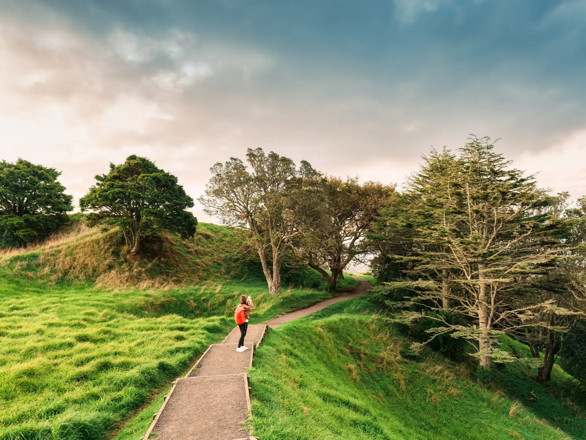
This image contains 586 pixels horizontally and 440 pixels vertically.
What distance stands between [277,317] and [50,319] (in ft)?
40.4

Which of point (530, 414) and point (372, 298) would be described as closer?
point (530, 414)

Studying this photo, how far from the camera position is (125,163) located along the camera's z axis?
24.3 metres

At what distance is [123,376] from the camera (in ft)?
24.6

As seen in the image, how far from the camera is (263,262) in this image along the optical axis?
23859 mm

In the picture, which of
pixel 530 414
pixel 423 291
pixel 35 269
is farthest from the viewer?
pixel 423 291

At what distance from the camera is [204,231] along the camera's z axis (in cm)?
3503

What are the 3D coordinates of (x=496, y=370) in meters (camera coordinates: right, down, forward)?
(19.73, 14.54, 23.53)

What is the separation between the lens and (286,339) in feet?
41.2

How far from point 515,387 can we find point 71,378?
103 feet

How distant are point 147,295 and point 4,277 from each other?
9.03 metres

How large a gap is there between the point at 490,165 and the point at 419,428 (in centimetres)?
1698

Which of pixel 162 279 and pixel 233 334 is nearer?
pixel 233 334

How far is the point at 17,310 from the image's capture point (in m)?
12.0

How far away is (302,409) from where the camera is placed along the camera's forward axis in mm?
7195

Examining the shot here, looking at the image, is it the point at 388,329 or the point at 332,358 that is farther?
the point at 388,329

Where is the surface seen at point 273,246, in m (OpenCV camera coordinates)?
(-1.89, 2.56, 23.11)

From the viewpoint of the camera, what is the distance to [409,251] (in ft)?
84.2

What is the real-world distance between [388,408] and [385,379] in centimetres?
224

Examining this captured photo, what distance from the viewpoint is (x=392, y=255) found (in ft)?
81.5

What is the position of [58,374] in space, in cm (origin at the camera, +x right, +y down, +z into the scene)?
(-684, 449, 709)

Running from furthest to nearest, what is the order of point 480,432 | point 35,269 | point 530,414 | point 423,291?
point 423,291 > point 35,269 > point 530,414 > point 480,432

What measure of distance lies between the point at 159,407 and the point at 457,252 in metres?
19.5
